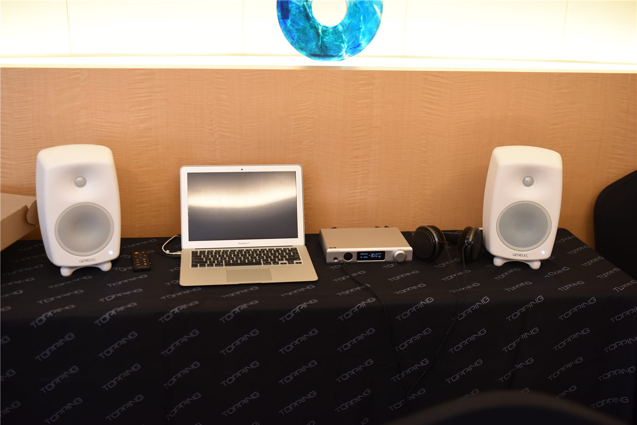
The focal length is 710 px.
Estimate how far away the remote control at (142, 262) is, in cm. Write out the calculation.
Edges: (141, 250), (141, 271)
Real size across the view ≈ 5.2 cm
Size in the image = 271 - 250 = 21 px
Depth = focal length · real size / size in the image = 710 · 5.2 / 21 = 175.8 cm
